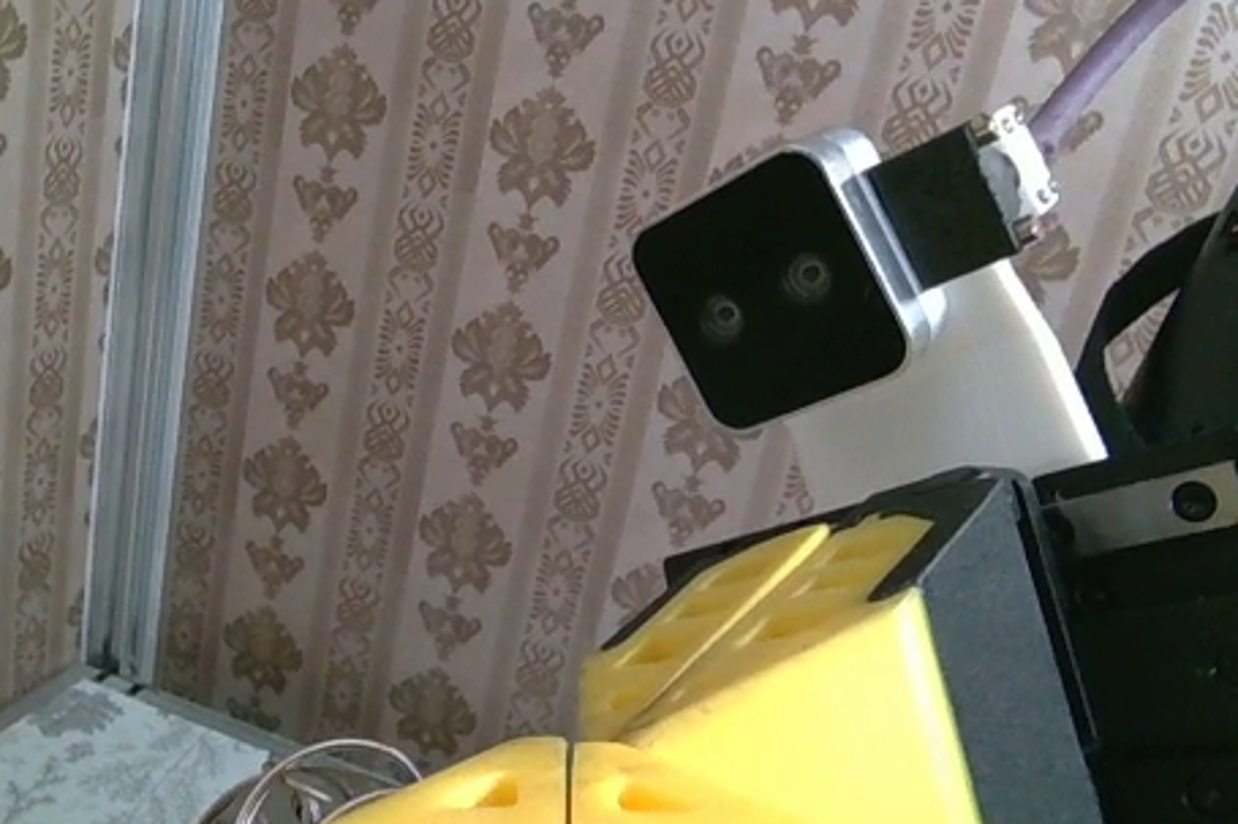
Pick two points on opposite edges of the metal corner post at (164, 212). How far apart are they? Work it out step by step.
Actual span ≈ 5.5 cm
Opposite edges: (118, 208), (201, 216)
Apparent span = √((201 − 118)² + (216 − 208)²) = 83 px
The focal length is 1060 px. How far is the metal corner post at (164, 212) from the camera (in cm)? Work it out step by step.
Depth = focal length × actual span / apparent span = 1060 × 5.5 / 83 = 70.2 cm
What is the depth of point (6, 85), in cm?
59.7
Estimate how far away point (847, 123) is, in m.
0.601
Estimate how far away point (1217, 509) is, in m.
0.148
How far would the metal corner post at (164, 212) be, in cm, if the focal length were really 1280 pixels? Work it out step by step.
Depth = focal length × actual span / apparent span = 1280 × 5.5 / 83 = 84.8 cm
